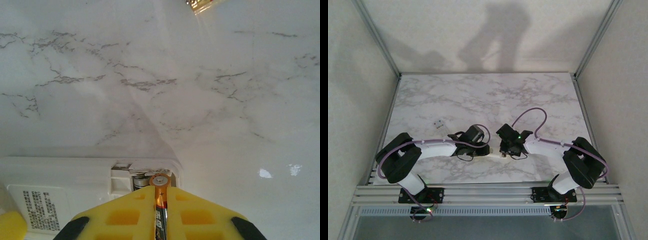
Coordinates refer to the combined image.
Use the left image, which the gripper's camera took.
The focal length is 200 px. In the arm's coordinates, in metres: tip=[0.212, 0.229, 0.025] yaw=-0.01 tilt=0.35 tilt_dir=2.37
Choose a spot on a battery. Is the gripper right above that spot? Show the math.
Battery: at (160, 202)
Going straight down, the gripper lands at: (166, 186)
Offset right in the image ≈ 0.000 m
Offset up in the image ≈ 0.000 m
Image right, in the arm's axes = (cos(yaw), sin(yaw)) = (cos(-0.01), sin(-0.01)) = (1.000, -0.010)
Image up, in the arm's axes = (-sin(yaw), cos(yaw)) = (0.010, 1.000)
Move = offset right · image right + offset up · image up = 0.000 · (1.000, -0.010) + 0.000 · (0.010, 1.000) = (0.000, 0.000) m
New position = tip + move = (0.212, 0.229) + (0.000, 0.000) = (0.212, 0.229) m
Length of the move = √(0.000² + 0.000²) = 0.000 m
Lined up (within 0.02 m)? 0.000 < 0.02, so yes
